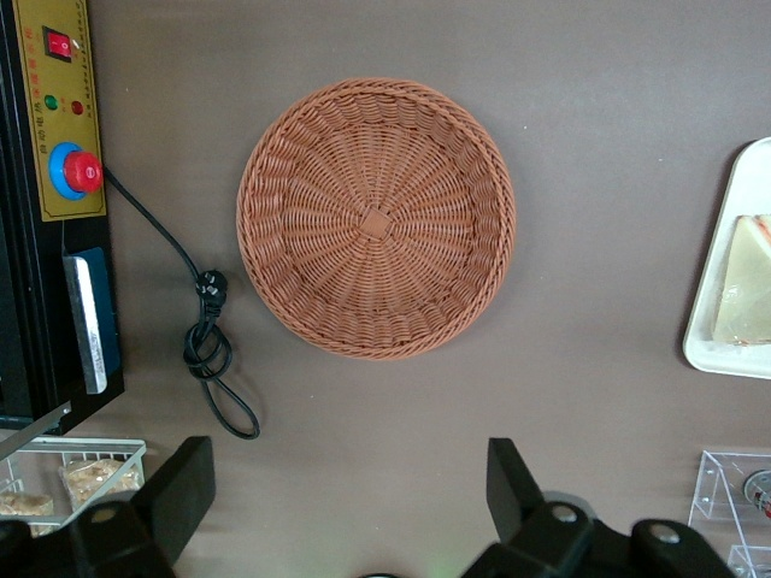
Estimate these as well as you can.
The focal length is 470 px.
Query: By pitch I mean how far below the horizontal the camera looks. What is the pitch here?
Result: approx. 76°
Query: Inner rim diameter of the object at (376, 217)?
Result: approx. 27.3 centimetres
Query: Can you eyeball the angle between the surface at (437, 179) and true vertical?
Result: approx. 89°
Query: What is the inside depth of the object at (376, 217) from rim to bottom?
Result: approx. 4.5 centimetres
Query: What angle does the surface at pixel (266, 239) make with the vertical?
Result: approx. 31°
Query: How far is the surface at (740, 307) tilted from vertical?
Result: approx. 84°
